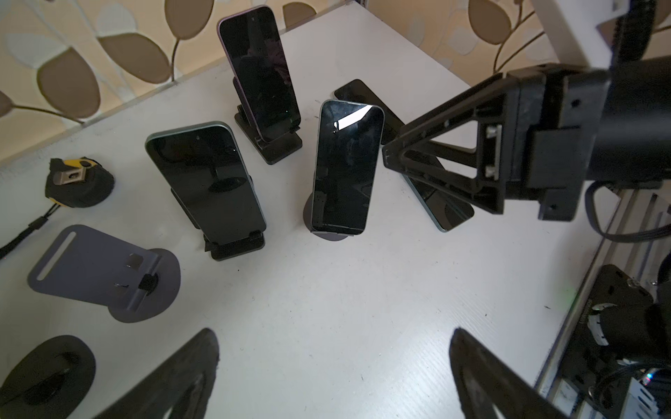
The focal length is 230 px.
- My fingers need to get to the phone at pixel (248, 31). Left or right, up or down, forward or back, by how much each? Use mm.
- Left 97 mm, then up 139 mm, then forward 269 mm
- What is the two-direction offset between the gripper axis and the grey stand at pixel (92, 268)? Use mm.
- Left 229 mm, then down 59 mm
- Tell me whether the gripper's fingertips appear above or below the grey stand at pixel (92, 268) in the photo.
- Below
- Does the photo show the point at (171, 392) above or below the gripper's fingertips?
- Below
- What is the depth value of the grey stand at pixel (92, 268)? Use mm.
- Approximately 222 mm
